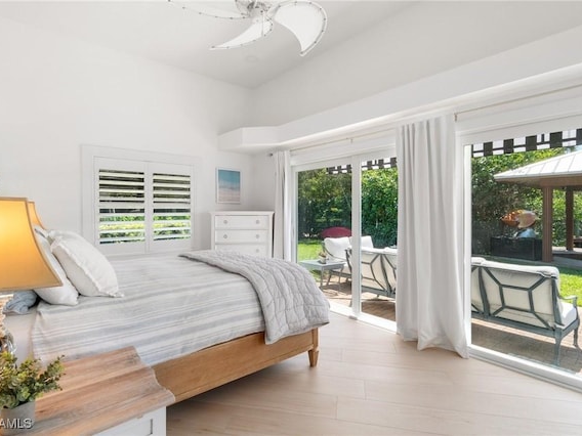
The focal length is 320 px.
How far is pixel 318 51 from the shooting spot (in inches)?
152

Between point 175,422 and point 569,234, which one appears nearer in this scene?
point 175,422

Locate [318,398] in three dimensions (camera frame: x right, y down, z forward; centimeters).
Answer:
(18, 117, 206)

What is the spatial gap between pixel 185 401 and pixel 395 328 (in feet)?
7.10

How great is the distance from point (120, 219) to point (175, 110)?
1.58 metres

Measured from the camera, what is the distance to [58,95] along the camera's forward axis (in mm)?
3367

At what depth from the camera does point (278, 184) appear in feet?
14.5

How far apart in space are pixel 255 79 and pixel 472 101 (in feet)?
9.99

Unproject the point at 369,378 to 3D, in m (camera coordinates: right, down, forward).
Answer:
(0.57, 1.16, 2.33)

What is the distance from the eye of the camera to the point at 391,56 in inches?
124

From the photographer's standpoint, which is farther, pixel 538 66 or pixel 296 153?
pixel 296 153

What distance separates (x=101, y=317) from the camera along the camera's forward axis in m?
1.52

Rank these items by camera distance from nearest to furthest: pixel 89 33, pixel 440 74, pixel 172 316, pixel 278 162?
1. pixel 172 316
2. pixel 440 74
3. pixel 89 33
4. pixel 278 162

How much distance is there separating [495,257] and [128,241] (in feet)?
12.7

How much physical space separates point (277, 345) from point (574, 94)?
2620mm

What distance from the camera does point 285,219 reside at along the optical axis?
439 centimetres

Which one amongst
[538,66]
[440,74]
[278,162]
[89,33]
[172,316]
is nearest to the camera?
[172,316]

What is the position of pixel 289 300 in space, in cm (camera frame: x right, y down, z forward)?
(-1, 57, 221)

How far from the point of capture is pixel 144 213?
397 cm

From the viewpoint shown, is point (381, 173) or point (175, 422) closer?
point (175, 422)

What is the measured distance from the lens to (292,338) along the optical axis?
2326mm

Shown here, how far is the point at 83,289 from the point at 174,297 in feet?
1.53

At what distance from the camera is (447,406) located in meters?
1.99
